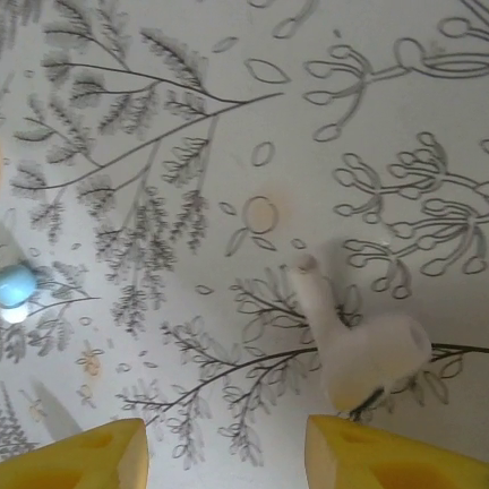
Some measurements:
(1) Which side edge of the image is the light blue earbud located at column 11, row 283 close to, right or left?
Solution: Left
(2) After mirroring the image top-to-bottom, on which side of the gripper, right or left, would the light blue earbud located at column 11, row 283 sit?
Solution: Left
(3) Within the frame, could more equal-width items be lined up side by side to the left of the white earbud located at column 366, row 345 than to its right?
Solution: Yes
